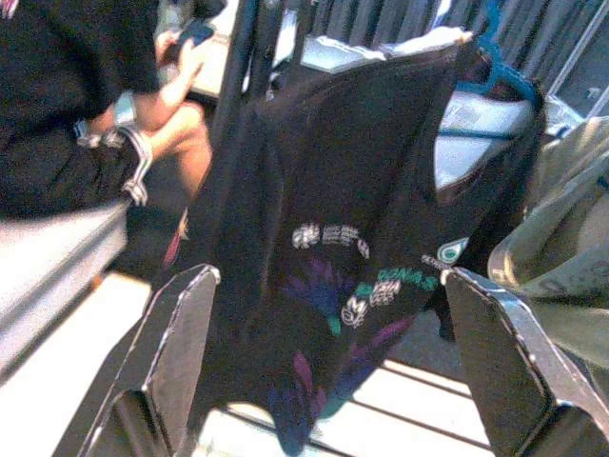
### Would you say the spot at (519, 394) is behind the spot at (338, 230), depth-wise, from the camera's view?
no

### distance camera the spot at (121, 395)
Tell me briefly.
Approximately 0.065 metres.

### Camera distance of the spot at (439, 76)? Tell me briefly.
Looks like 0.299 metres.

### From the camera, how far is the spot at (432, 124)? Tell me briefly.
The spot at (432, 124) sits about 0.320 metres away.

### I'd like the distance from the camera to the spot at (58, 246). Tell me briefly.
The camera is 0.784 metres from the spot at (58, 246).

